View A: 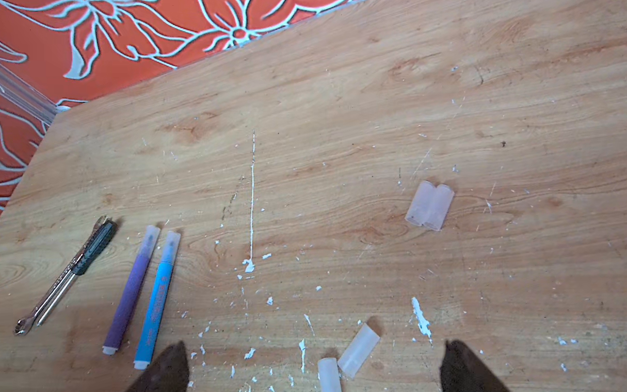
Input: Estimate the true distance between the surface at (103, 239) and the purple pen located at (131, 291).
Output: approx 10.7 centimetres
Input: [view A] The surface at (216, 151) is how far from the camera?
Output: Its depth is about 47.3 centimetres.
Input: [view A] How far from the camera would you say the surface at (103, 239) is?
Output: It's roughly 47.2 centimetres from the lens.
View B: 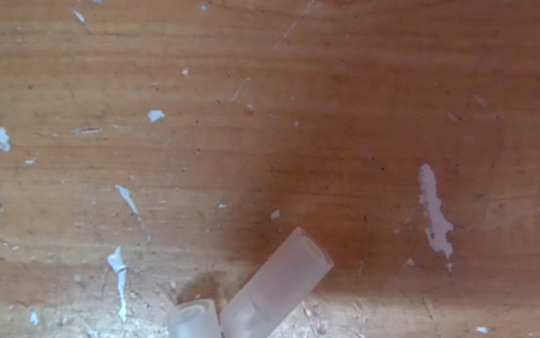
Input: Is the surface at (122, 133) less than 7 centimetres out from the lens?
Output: No
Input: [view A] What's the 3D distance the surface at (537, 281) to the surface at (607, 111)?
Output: roughly 15.4 centimetres
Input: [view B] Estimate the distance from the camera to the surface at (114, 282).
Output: The surface at (114, 282) sits about 13.6 centimetres away.
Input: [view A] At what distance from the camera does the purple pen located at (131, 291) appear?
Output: It's about 41.0 centimetres away.
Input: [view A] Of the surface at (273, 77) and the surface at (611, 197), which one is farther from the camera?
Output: The surface at (273, 77).
